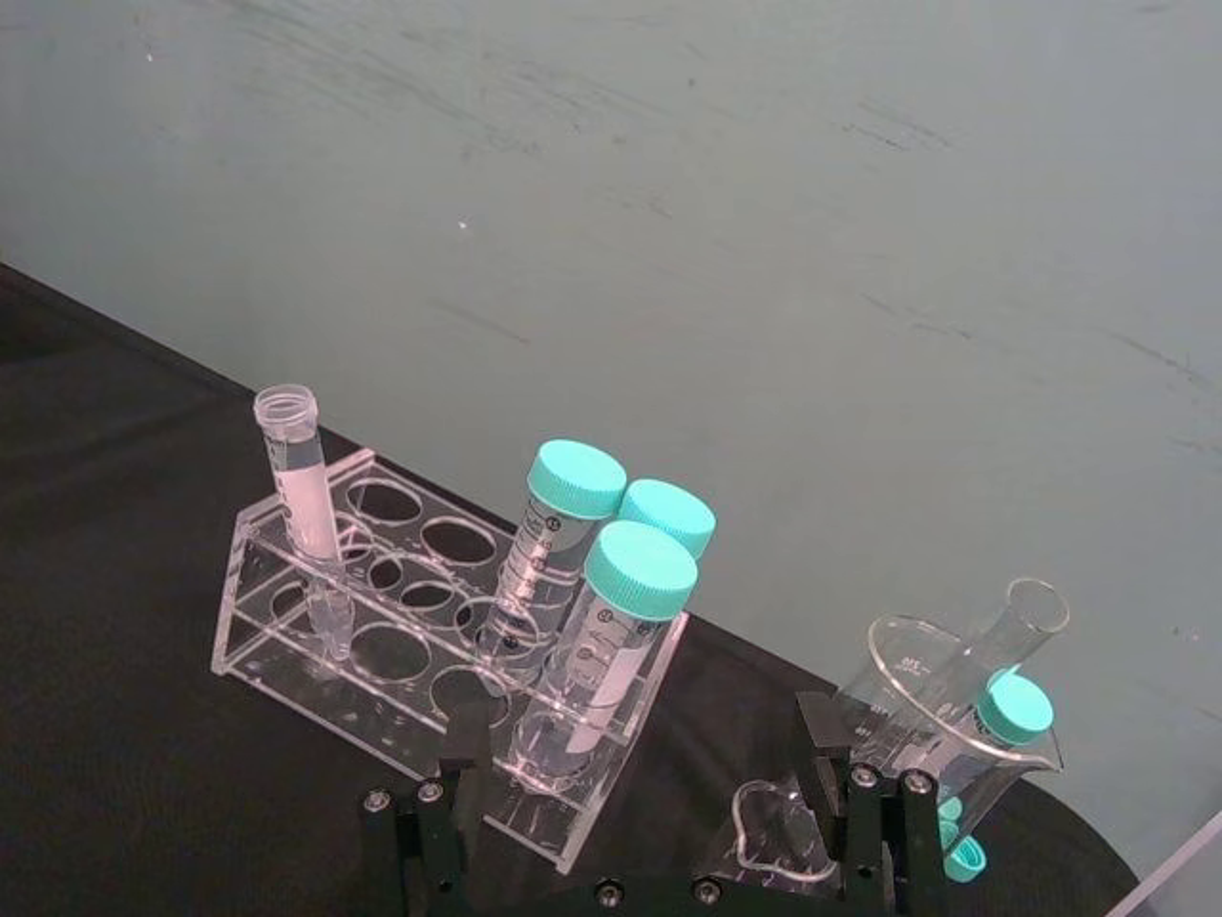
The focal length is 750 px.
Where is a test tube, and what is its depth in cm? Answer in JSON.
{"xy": [642, 574], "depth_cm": 22.4}
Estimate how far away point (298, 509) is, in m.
0.252
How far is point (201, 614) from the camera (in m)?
0.307
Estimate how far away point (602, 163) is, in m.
0.713
